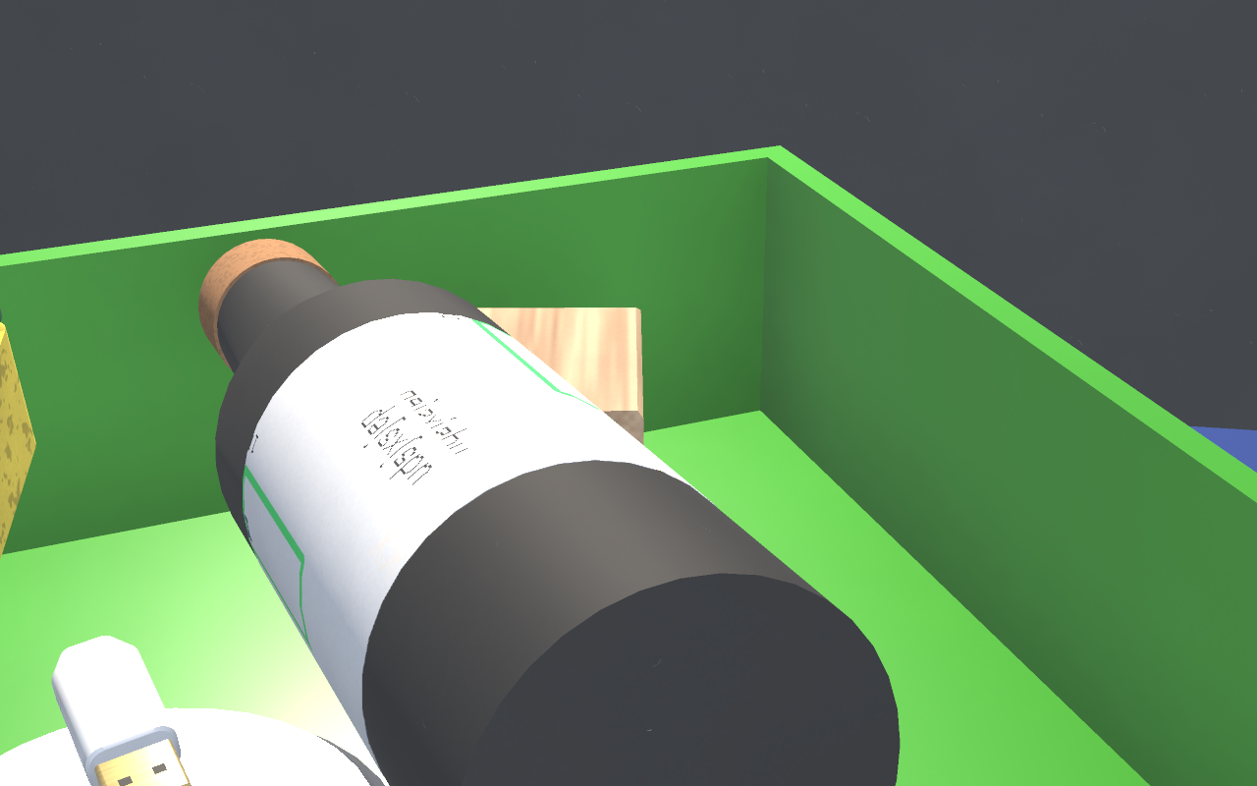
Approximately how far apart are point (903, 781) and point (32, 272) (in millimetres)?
220

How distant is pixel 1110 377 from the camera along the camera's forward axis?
37.8 centimetres

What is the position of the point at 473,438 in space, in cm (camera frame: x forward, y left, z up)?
(27.5, 2.2, -0.6)

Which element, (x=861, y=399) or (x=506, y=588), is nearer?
(x=506, y=588)

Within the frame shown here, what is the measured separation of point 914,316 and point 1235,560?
11.3cm

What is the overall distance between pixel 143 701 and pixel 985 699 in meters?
0.176

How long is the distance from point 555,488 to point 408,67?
0.534 m

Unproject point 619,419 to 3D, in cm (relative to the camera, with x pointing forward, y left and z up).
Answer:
(40.2, 0.2, -0.5)

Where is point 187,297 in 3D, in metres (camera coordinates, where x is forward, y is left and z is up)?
(0.450, 0.102, 0.022)

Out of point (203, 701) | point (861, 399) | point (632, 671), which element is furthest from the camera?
point (861, 399)

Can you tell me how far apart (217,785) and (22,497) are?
0.511ft

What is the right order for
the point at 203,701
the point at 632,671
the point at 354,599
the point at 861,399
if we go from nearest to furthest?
the point at 632,671
the point at 354,599
the point at 203,701
the point at 861,399

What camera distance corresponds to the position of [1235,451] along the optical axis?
0.510 m

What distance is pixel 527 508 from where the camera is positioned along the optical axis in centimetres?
25.2

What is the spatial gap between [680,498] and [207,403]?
233 mm

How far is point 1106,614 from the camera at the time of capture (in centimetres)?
38.4

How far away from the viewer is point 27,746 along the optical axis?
0.334 meters

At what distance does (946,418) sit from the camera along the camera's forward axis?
0.431 metres

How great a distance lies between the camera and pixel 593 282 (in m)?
0.490

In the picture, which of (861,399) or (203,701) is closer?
(203,701)

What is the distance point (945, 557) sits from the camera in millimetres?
442

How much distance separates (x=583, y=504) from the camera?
0.250 metres

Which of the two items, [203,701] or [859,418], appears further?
[859,418]
